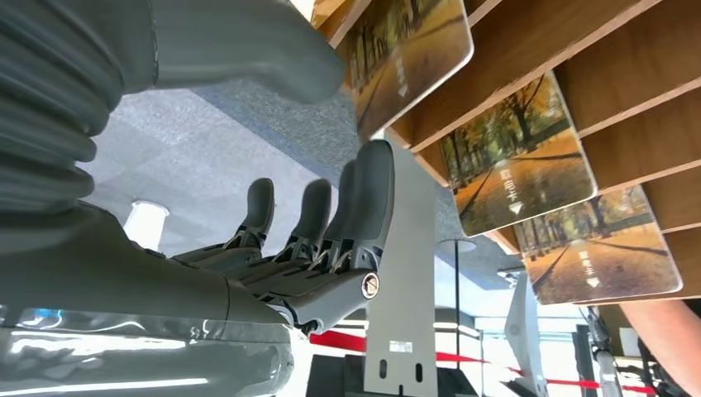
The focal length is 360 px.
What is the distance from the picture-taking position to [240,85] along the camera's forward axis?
4.404 feet

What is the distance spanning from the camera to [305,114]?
1.469 metres
